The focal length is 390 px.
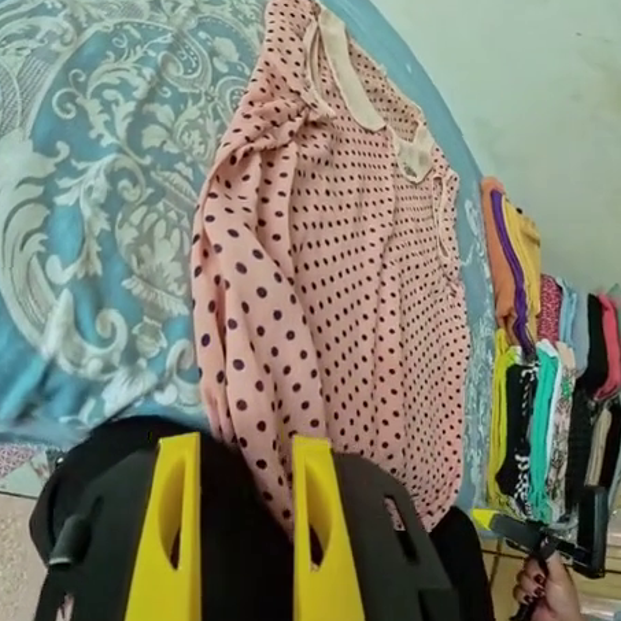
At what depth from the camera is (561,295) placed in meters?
1.407

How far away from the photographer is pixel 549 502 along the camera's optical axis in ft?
2.340

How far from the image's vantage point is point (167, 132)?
284mm

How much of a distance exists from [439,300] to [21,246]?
23.09 inches

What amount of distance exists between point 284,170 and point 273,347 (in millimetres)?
187

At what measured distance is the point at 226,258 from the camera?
0.245m

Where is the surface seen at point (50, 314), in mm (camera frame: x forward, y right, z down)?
(178, -135, -7)

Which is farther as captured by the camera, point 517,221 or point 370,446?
point 517,221

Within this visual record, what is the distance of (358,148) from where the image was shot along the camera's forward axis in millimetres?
532

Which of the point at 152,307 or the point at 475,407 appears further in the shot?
the point at 475,407

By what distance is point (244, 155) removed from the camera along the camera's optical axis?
1.052 ft

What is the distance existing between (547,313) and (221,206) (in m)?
1.435

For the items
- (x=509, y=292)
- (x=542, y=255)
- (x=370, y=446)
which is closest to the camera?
(x=370, y=446)

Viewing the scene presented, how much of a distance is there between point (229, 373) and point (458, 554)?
53.4 centimetres

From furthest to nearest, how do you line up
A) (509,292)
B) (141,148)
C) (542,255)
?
1. (542,255)
2. (509,292)
3. (141,148)

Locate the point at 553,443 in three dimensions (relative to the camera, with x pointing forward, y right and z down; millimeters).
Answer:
(761, 563, 248)

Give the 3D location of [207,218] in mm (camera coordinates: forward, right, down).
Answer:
(259, -66, -64)

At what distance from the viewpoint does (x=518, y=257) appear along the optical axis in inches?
39.96

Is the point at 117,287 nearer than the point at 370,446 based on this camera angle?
Yes

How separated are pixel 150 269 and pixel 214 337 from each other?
0.201 ft

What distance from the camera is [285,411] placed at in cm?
26.7

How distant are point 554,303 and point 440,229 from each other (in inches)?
37.83

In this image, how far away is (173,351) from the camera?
0.743 ft
